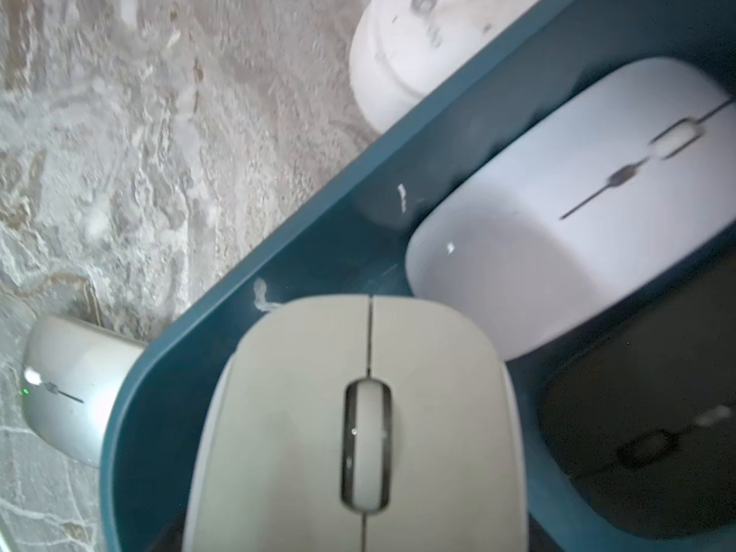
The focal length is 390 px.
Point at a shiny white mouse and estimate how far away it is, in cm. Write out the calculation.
Position in the image: (79, 360)
Opposite edges: (47, 442), (93, 324)
Apparent span = sqrt((93 - 47)^2 + (442 - 324)^2) = 127 px
Real span: about 5.7 cm
Depth = focal length * real span / apparent span = 390 * 5.7 / 127 = 17.5 cm
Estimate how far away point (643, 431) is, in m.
0.113
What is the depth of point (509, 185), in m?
0.120
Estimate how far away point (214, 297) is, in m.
0.105
